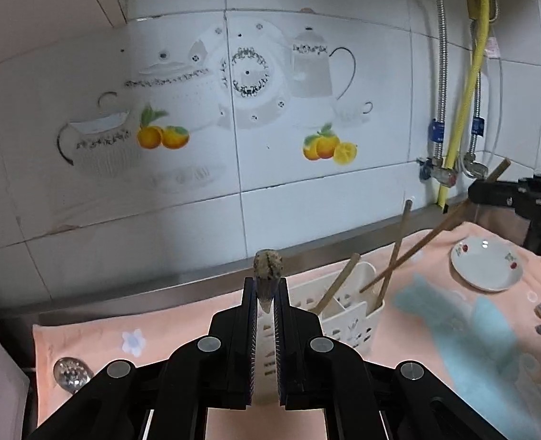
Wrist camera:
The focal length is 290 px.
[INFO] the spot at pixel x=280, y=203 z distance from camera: 44.1 centimeters
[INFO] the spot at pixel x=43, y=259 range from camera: 32.8 centimeters
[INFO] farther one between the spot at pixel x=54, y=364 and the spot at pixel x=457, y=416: the spot at pixel x=54, y=364
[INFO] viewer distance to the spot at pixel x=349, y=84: 40.2 centimeters
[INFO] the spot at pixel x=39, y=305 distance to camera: 34.0 centimeters
